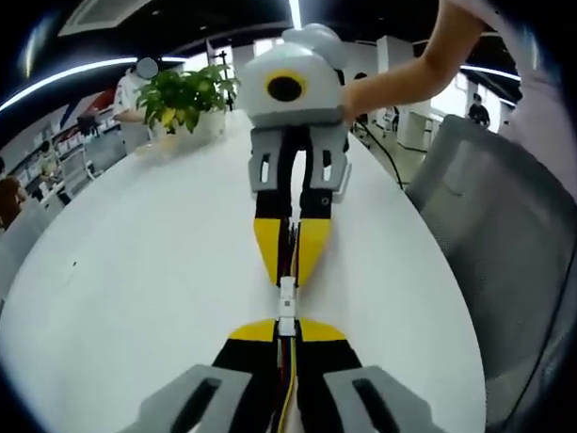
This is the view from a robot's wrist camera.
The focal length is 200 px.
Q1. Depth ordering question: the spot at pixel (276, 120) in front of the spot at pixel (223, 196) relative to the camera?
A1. Yes

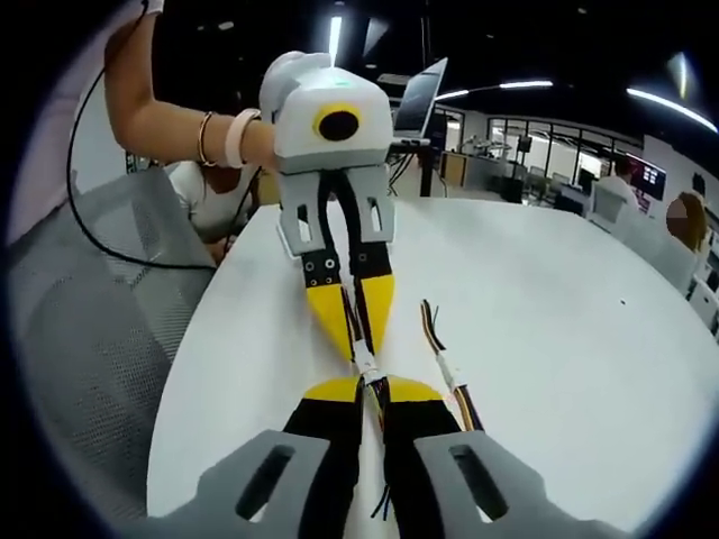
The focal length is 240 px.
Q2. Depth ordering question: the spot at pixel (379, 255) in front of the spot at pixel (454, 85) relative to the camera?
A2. Yes

